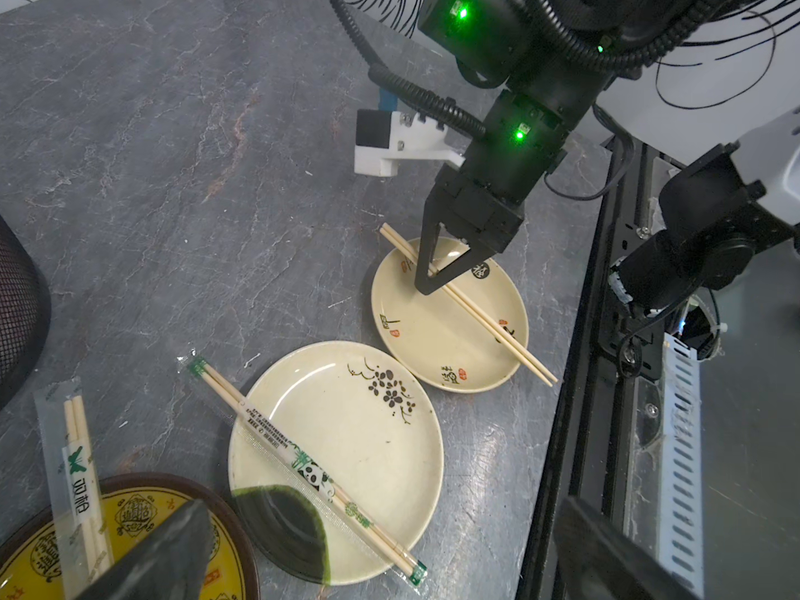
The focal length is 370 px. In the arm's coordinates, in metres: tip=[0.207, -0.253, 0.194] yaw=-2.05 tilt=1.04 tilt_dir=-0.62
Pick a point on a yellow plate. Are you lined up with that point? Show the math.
Yellow plate: pixel (14, 596)
Spot straight below the gripper: (317, 536)
Gap right in the image ≈ -0.160 m
Gap up in the image ≈ -0.026 m
Image right, in the arm's axes = (cos(yaw), sin(yaw)) = (cos(-2.05), sin(-2.05)) = (-0.461, -0.887)
Image up, in the arm's axes = (-sin(yaw), cos(yaw)) = (0.887, -0.461)
Move = gap right × image right + gap up × image up = -0.160 × (-0.461, -0.887) + (-0.026) × (0.887, -0.461) = (0.051, 0.154) m
New position = tip + move = (0.207, -0.253) + (0.051, 0.154) = (0.258, -0.099) m
Distance to move = √(0.051² + 0.154²) = 0.162 m
Lined up (within 0.02 m)? 0.162 ≥ 0.02, so no
